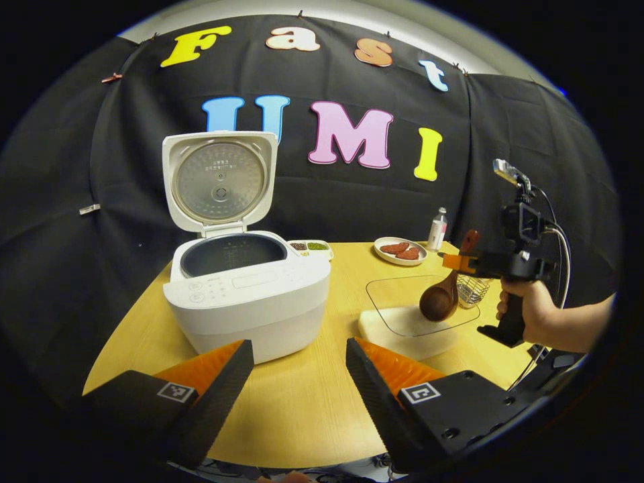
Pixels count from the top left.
Prompt: For this image, determine the depth of the white rice cooker at (245, 295). Answer in mm.
Response: The range from the camera to the white rice cooker at (245, 295) is 226 mm.

Prompt: What is the depth value of the spot at (325, 244) in mm?
Response: The distance from the camera to the spot at (325, 244) comes out to 802 mm.

Prompt: The spot at (186, 104) farther than the spot at (404, 351) by in mm?
Response: The depth of the spot at (186, 104) exceeds that of the spot at (404, 351) by 216 mm.

